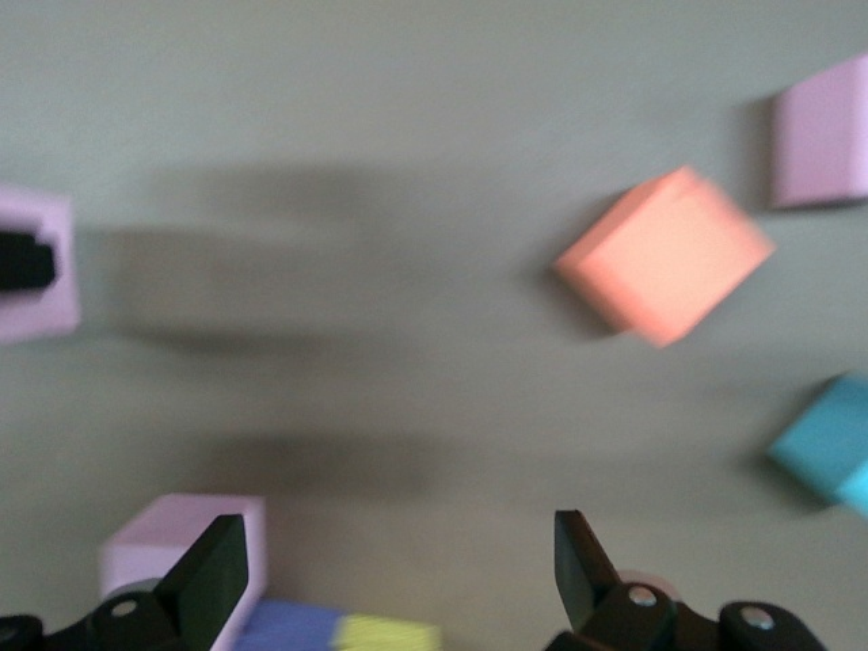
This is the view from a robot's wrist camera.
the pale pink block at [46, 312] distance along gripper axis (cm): 11
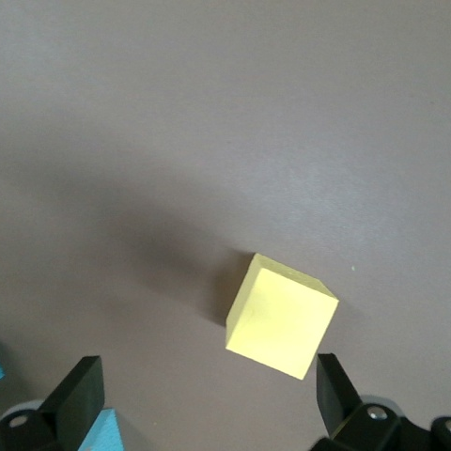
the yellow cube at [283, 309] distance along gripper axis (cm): 9
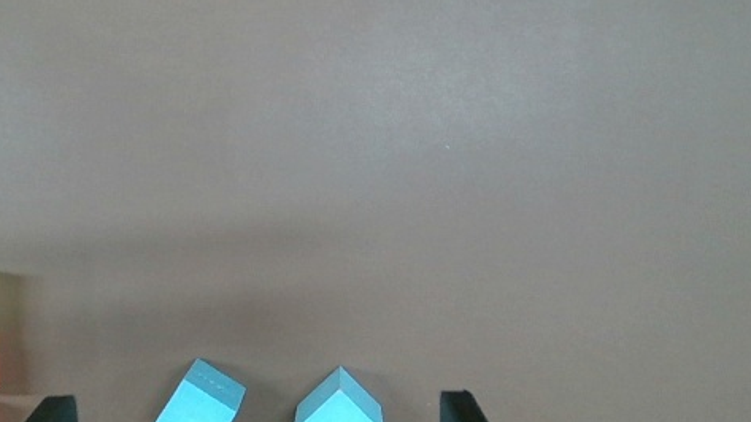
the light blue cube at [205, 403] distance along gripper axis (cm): 38
